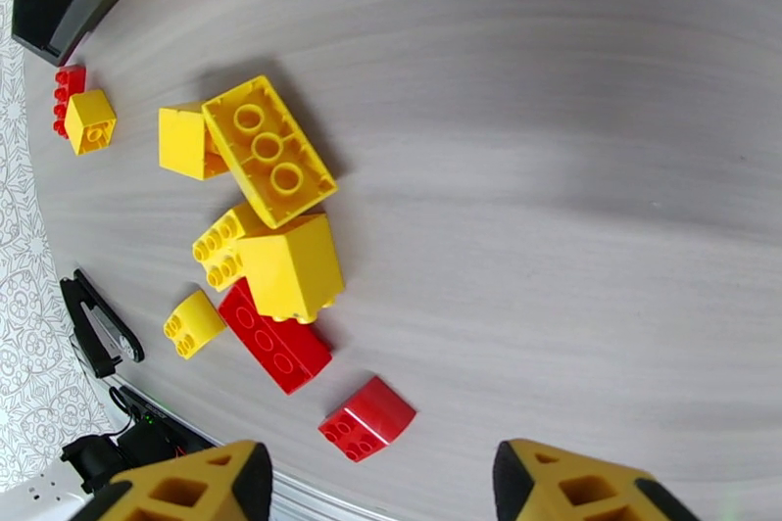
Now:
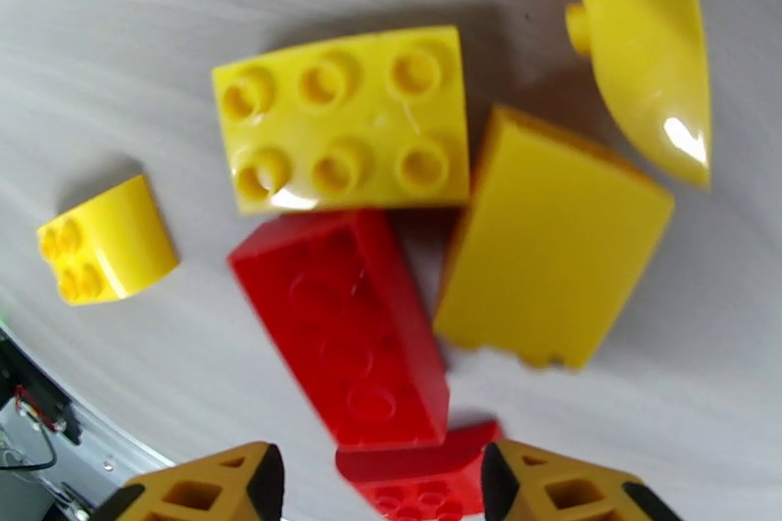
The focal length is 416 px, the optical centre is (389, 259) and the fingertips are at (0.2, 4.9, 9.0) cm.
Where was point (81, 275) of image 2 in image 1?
[185, 340]
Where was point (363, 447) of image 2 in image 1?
[294, 392]
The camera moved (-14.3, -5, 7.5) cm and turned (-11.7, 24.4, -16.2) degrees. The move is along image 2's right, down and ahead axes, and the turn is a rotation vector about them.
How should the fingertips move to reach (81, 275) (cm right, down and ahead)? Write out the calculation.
In image 1: (185, 340)
Lens distortion: small
With the camera's turn undone = (185, 340) rotated by (11.7, -24.4, 16.2) degrees = (-121, 153)
Shift in x = -121 - 81 = -202 px
Pixels from centre = -121 - 389 = -510 px
Depth = (focal length * move right - pixels from centre * move ahead) / shift = (416 * (-14.3) - (-510) * 7.5) / (-202) = (-5948.8 - (-3825)) / (-202) = -2123.8 / (-202) = 10.5 cm
Right of the camera ~ -10.0 cm
Down from the camera ~ 0.5 cm
From the fingertips = (right, down, depth) - fingertips = (-10.0, 0.5, 10.5) - (0.2, 4.9, 9.0) = (-10.2, -4.4, 1.5) cm
Would closing now pinch that exact spot? no
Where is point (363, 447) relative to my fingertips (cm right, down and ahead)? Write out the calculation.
In image 1: (294, 392)
Lens distortion: small
With the camera's turn undone = (294, 392) rotated by (11.7, -24.4, 16.2) degrees = (53, 257)
Shift in x = 53 - 363 = -310 px
Pixels from centre = 53 - 389 = -336 px
Depth = (focal length * move right - pixels from centre * move ahead) / shift = (416 * (-14.3) - (-336) * 7.5) / (-310) = (-5948.8 - (-2520)) / (-310) = -3428.8 / (-310) = 11.1 cm
Right of the camera ~ -0.8 cm
Down from the camera ~ 5.4 cm
From the fingertips = (right, down, depth) - fingertips = (-0.8, 5.4, 11.1) - (0.2, 4.9, 9.0) = (-1.0, 0.5, 2.1) cm
Would closing now pinch that exact spot? no
